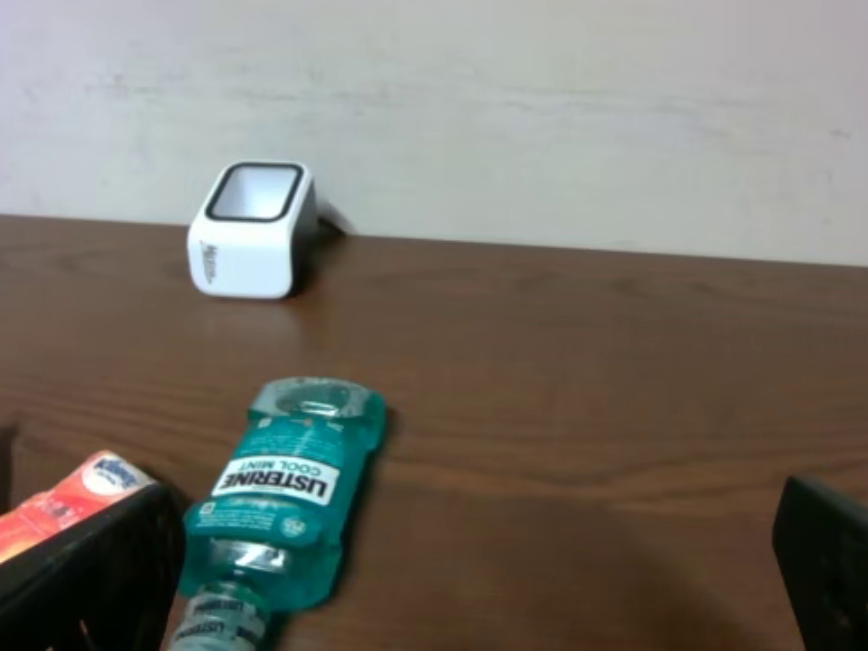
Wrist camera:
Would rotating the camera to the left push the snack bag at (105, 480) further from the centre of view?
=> No
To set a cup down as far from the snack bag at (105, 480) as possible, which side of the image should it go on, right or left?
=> Right
